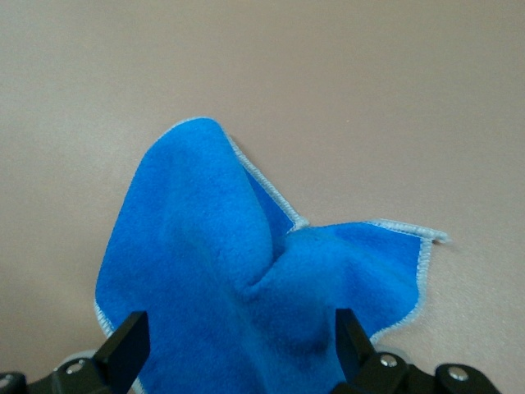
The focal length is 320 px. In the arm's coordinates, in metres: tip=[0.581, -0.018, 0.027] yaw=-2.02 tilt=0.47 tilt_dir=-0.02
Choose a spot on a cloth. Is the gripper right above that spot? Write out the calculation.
Cloth: pixel (246, 287)
Spot straight below the gripper: (243, 313)
Error right in the picture ~ 0.009 m
Error up in the picture ~ 0.012 m
Picture right, in the arm's axes = (cos(yaw), sin(yaw)) = (cos(-2.02), sin(-2.02)) = (-0.434, -0.901)
Picture up, in the arm's axes = (-sin(yaw), cos(yaw)) = (0.901, -0.434)
Move = error right * picture right + error up * picture up = 0.009 * (-0.434, -0.901) + 0.012 * (0.901, -0.434) = (0.007, -0.013) m
Target = tip + move = (0.581, -0.018) + (0.007, -0.013) = (0.588, -0.031) m
Length of the move = sqrt(0.007**2 + (-0.013)**2) = 0.015 m
Lined up (within 0.02 m)? 0.015 < 0.02, so yes
